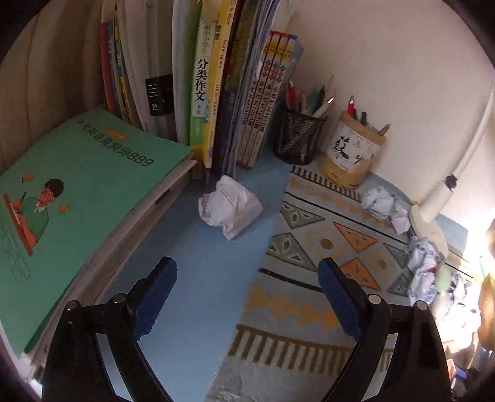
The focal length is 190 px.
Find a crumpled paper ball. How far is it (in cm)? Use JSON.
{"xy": [230, 207], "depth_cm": 17.3}
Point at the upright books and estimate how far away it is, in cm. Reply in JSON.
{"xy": [204, 93], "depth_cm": 16.8}
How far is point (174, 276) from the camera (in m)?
0.10
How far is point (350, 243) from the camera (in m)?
0.23
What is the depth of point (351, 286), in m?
0.07
